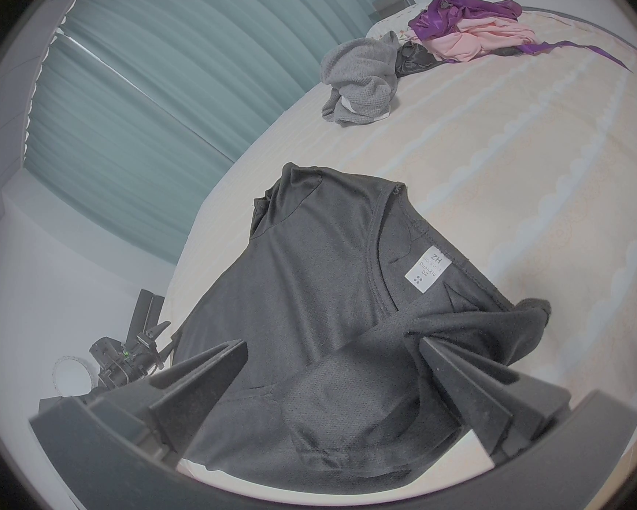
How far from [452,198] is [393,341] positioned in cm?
12.6

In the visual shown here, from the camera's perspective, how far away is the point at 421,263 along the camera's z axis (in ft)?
0.43

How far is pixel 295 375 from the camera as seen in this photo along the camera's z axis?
148 mm

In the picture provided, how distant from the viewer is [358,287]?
0.510 feet

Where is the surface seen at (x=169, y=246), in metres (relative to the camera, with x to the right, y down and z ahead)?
(-1.751, -0.081, 1.898)

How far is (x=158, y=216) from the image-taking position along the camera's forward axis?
1586mm

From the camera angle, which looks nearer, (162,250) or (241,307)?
(241,307)

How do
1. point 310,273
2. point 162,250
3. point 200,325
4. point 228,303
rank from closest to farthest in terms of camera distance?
point 310,273 < point 228,303 < point 200,325 < point 162,250

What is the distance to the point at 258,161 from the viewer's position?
64.1cm

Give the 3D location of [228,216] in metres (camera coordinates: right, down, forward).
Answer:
(-0.271, -0.112, 0.535)

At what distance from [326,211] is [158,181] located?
1919 millimetres

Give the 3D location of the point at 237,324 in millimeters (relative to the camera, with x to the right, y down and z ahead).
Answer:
(-113, 97, 247)

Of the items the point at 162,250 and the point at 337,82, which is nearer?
the point at 337,82

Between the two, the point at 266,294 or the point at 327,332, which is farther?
the point at 266,294

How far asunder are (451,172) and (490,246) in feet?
0.27

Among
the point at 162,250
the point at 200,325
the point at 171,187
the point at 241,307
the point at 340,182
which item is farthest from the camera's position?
the point at 162,250

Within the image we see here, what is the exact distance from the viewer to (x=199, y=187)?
147.9cm

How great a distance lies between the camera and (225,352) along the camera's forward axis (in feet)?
0.24

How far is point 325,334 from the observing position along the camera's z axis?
0.507 ft

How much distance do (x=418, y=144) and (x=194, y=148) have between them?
1.68 meters

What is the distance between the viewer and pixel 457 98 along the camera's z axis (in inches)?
6.65

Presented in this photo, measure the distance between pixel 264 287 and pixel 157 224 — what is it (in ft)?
7.21

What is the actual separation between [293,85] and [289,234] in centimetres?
142.0
